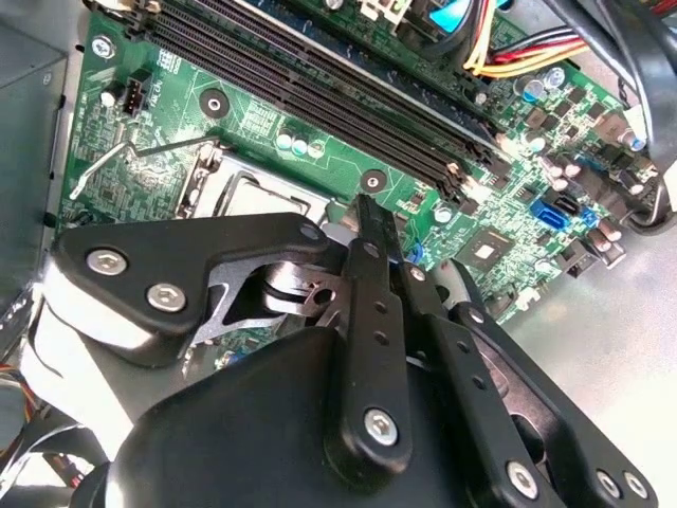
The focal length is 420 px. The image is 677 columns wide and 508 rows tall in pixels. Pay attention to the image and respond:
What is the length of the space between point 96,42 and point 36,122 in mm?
42

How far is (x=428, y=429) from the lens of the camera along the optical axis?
7.8 centimetres

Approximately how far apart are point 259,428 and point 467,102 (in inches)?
5.94

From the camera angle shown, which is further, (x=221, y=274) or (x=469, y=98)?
(x=469, y=98)

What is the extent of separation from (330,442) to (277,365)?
0.058ft

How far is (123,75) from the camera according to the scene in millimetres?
162

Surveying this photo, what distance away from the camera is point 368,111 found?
0.555 ft

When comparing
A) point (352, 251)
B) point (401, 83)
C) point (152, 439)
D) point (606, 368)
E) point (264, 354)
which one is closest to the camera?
point (152, 439)

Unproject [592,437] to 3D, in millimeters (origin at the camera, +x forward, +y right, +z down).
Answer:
(91, 56, 41)

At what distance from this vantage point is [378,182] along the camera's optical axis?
191 mm

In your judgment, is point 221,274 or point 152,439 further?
point 221,274

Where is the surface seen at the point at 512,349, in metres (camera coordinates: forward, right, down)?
(0.113, 0.047, 0.027)

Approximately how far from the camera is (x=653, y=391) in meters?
0.17

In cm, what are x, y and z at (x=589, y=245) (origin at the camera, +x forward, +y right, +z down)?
(21.0, 12.8, -0.3)

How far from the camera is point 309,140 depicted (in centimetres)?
17.9

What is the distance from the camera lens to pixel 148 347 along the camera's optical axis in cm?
7.0

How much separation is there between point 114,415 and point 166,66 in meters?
0.14

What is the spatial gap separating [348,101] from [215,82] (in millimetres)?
53

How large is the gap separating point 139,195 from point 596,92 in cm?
20.2

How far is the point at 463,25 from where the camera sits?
115mm

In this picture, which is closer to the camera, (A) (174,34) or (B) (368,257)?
(B) (368,257)

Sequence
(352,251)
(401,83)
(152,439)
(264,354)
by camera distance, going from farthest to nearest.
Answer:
(401,83) → (352,251) → (264,354) → (152,439)

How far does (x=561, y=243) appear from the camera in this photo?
0.700 ft
